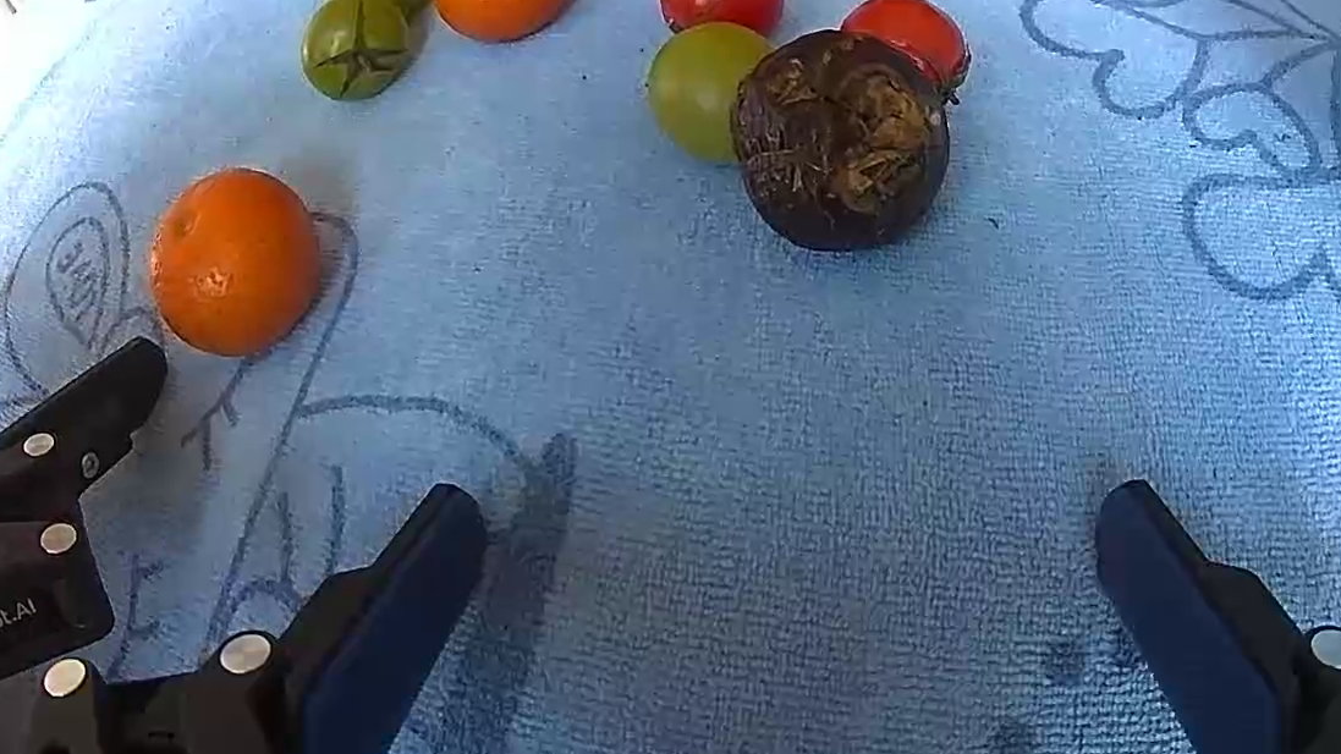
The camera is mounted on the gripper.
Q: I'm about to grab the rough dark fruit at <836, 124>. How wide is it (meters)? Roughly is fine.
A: Just about 0.04 meters.
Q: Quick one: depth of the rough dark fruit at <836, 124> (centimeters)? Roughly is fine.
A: Roughly 12 centimeters from the viewpoint.
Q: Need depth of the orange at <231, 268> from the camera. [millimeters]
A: Depth: 111 millimeters.
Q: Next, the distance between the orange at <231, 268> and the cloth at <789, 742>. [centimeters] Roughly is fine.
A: It's about 12 centimeters.
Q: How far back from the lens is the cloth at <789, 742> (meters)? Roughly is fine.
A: Maybe 0.09 meters.
